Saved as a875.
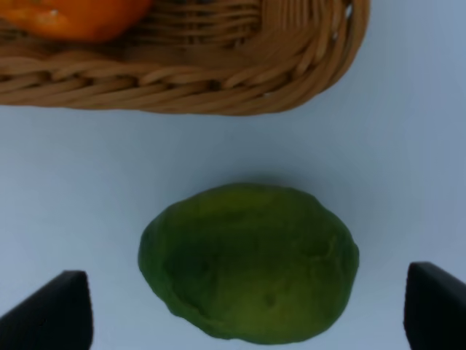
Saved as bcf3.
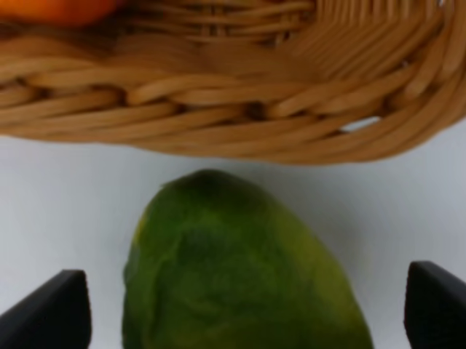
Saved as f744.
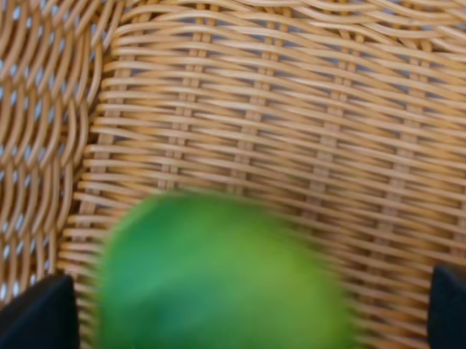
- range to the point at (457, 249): 0.160 m
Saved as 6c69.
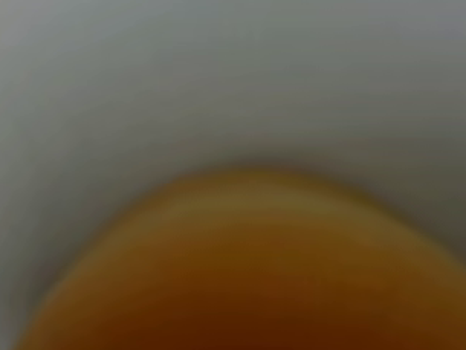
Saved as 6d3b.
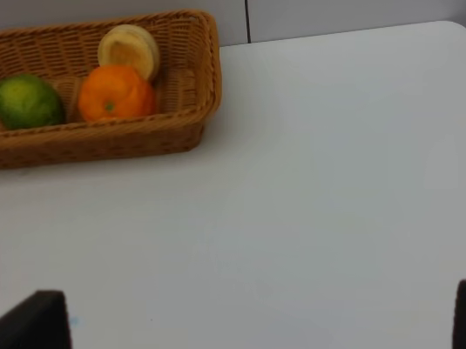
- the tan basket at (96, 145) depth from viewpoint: 0.505 m
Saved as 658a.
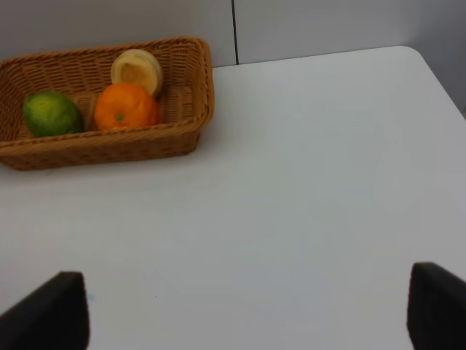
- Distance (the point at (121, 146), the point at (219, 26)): 0.229 m
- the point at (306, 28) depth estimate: 0.615 m
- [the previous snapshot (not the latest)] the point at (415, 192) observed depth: 0.469 m
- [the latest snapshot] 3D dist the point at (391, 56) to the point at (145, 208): 0.414 m
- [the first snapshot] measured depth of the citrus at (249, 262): 0.141 m
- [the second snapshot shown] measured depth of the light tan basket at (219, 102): 0.078 m
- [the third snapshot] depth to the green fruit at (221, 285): 0.105 m
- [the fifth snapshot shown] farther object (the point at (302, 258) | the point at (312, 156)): the point at (312, 156)
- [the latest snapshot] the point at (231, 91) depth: 0.616 m
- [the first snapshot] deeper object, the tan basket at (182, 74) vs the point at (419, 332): the tan basket at (182, 74)
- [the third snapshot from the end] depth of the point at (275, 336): 0.093 m
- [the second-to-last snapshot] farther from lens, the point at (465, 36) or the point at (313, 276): the point at (465, 36)
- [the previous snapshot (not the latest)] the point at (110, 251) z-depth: 0.461 m
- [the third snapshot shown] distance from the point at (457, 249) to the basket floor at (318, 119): 0.062 m
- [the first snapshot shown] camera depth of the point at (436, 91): 0.201 m
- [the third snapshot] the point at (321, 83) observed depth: 0.163 m
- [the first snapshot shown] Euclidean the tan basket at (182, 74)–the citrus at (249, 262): 0.063 m
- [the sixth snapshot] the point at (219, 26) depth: 0.605 m
